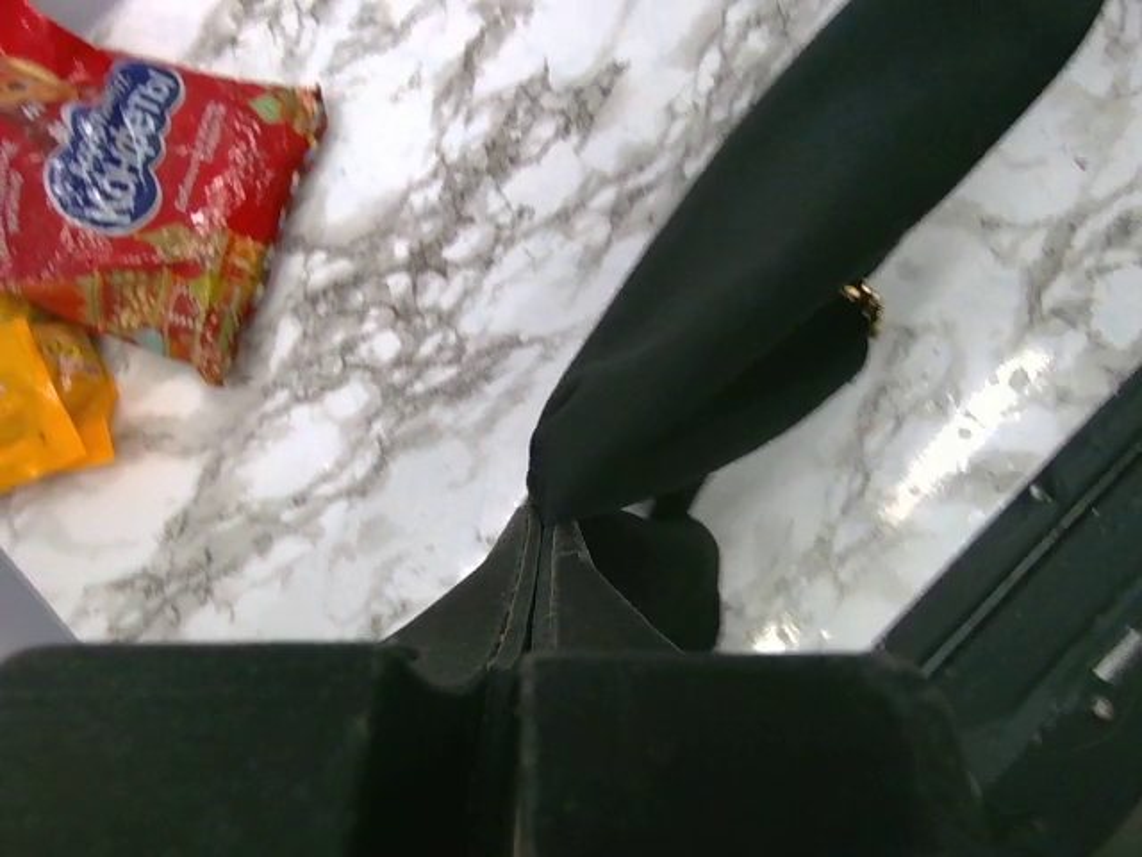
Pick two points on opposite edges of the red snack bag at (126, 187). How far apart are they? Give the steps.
Physical span ≈ 17.8 cm
Edges: (85, 325), (164, 64)
Span in pixels = √((164 - 85)² + (325 - 64)²) = 273 px
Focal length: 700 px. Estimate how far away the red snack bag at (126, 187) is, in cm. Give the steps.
Depth = focal length · physical span / span in pixels = 700 · 17.8 / 273 = 45.6 cm
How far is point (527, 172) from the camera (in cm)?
47.7
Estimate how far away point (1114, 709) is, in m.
0.405
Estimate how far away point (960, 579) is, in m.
0.425
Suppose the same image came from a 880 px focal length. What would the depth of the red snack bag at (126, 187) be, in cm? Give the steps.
Depth = focal length · physical span / span in pixels = 880 · 17.8 / 273 = 57.4 cm
